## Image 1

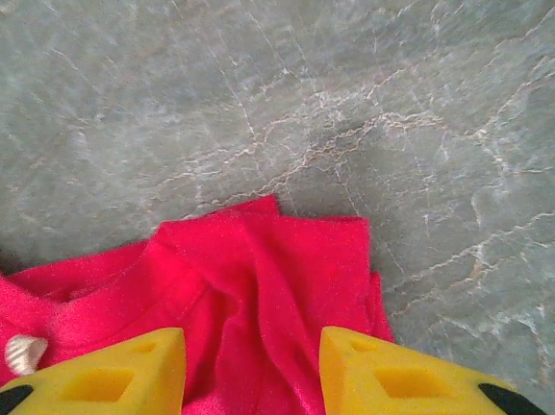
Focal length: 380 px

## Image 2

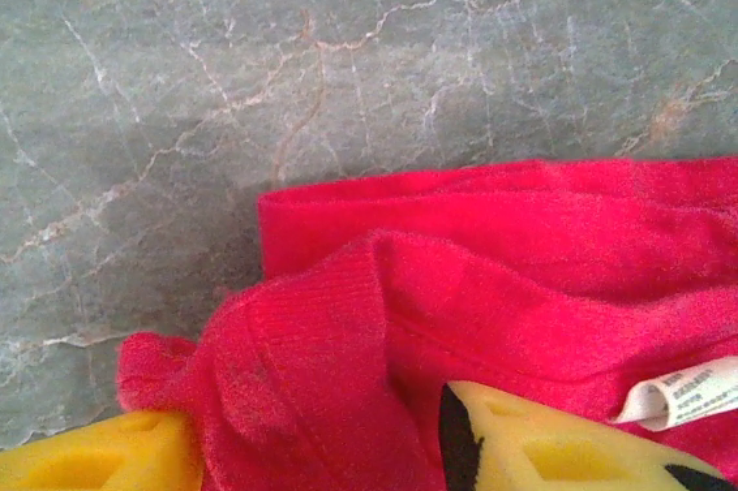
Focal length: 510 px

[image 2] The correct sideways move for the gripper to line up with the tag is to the right.
